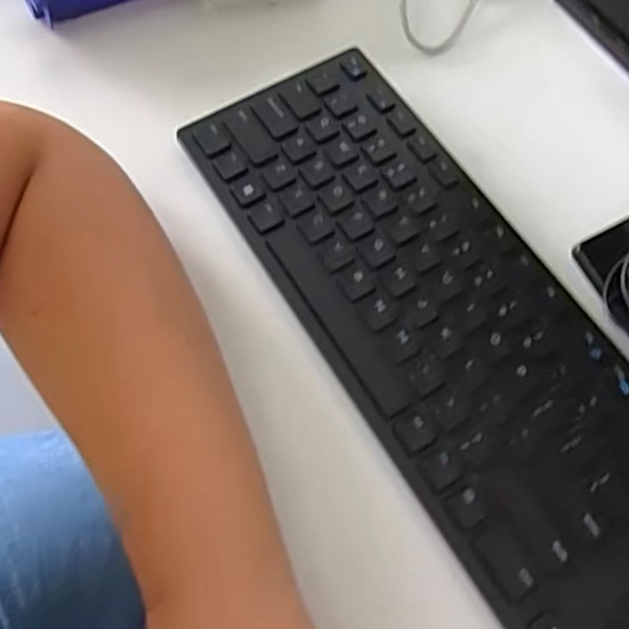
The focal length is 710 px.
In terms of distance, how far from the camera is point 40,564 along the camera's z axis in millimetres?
477

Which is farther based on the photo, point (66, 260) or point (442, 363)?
point (442, 363)

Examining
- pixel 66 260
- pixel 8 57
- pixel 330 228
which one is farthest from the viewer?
pixel 8 57

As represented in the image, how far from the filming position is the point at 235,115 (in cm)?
40.1

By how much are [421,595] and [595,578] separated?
0.07 meters

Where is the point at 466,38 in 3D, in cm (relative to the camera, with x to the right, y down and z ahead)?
(10.1, -18.5, 46.8)

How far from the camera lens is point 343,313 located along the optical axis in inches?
14.16

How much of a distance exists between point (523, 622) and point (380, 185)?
21.6 cm

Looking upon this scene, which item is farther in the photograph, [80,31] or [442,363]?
[80,31]

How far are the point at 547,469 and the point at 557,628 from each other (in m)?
0.06

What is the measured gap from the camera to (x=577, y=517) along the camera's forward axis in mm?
329

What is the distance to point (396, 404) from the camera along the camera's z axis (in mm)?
342

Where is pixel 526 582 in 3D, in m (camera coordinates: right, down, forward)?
(0.088, 0.112, 0.317)

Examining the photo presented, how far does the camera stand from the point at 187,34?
463 mm

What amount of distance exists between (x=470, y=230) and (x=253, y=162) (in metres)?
0.12

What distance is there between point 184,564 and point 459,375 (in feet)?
0.52

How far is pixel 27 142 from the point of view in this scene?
0.992 ft

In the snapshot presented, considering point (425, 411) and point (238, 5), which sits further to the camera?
point (238, 5)

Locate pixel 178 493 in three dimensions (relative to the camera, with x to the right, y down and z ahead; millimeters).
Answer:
(-52, 67, 271)

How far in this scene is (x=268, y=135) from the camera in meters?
0.40

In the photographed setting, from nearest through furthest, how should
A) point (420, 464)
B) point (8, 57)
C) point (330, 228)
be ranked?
point (420, 464) < point (330, 228) < point (8, 57)

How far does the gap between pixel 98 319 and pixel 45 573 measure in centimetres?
27.2

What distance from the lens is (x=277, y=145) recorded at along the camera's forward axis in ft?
1.29
